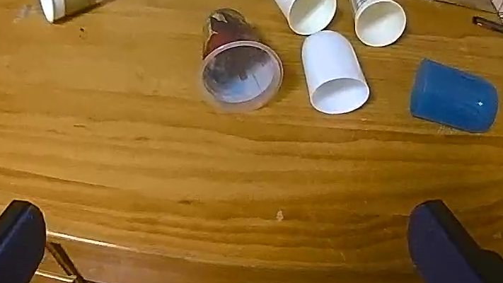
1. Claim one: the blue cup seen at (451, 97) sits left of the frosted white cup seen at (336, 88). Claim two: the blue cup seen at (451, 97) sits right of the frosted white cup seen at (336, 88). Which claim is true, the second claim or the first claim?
The second claim.
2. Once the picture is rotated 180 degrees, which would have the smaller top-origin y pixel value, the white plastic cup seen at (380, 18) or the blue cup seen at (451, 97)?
The blue cup.
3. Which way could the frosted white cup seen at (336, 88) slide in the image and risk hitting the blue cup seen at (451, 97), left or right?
Right.
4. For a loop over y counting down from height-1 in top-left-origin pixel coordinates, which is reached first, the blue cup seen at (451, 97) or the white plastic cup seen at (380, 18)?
The blue cup.
